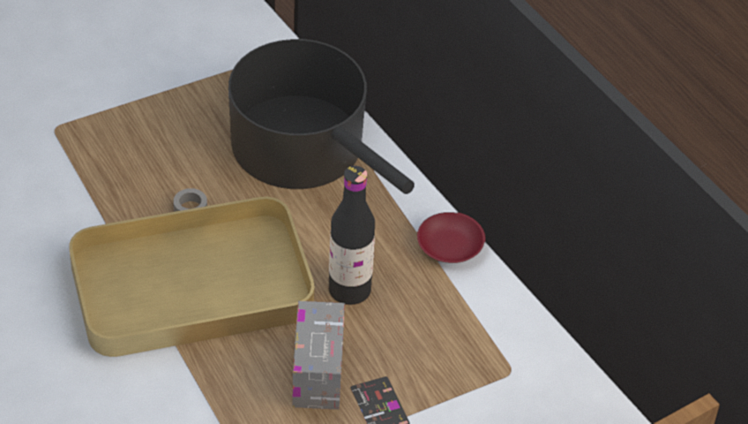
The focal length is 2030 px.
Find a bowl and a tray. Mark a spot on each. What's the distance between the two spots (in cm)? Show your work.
Bowl: at (451, 237), depth ≈ 289.5 cm
Tray: at (189, 276), depth ≈ 282.7 cm
Offset across the image ≈ 37.1 cm
Depth offset = 289.5 - 282.7 = 6.8 cm
Straight-line distance = sqrt(offset across the image^2 + depth offset^2) = sqrt(37.1^2 + 6.8^2) = 37.7 cm
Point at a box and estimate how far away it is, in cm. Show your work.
Pixel: (317, 355)
Edge pixels: (315, 407), (320, 302)
Size in pixels = sqrt((320 - 315)^2 + (407 - 302)^2) = 105 px
True size ≈ 14.0 cm
Distance = focal length * true size / size in pixels = 2030 * 14.0 / 105 = 270.7 cm
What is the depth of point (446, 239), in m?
2.892
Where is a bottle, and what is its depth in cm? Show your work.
Pixel: (352, 242)
Edge pixels: (331, 234), (374, 236)
Size in pixels = sqrt((374 - 331)^2 + (236 - 234)^2) = 43 px
True size ≈ 5.8 cm
Distance = focal length * true size / size in pixels = 2030 * 5.8 / 43 = 273.8 cm
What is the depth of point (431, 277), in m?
2.848
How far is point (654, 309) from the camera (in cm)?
302.5
